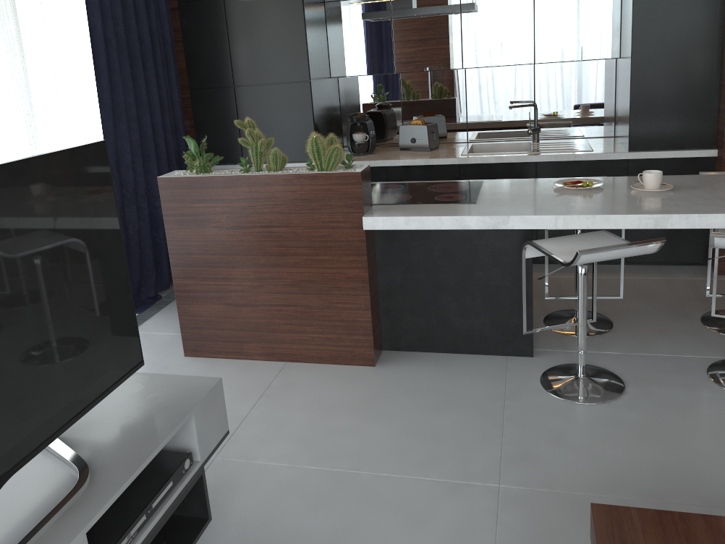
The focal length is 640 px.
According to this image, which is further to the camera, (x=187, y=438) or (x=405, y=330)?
(x=405, y=330)

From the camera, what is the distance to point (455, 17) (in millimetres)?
4366

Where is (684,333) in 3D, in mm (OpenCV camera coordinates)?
(1613, 304, 3255)

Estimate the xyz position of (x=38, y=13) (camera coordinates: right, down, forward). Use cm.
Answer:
(-170, -136, 324)

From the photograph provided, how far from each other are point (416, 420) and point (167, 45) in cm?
315

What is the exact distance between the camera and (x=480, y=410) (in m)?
2.73

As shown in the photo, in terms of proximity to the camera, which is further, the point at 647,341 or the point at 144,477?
the point at 647,341

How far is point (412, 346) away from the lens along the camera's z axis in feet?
10.7

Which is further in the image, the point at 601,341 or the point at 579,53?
the point at 579,53

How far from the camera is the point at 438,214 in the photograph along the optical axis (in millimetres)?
2826

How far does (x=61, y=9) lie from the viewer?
133 inches

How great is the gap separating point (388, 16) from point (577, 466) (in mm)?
3357

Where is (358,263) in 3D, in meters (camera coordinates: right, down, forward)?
(-0.02, -0.04, 3.00)

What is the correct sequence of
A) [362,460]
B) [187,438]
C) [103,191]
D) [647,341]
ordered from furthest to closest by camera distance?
[647,341] → [362,460] → [187,438] → [103,191]

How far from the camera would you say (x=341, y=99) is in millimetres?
4958

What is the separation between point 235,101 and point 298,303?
200 centimetres

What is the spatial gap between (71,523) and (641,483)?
177 cm

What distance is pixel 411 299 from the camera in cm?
319

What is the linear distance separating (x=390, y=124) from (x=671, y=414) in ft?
10.0

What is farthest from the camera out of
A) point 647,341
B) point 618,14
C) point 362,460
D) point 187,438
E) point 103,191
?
point 618,14

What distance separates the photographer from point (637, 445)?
95.8 inches

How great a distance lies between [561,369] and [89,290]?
2.10 metres

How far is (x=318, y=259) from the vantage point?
3.04 meters
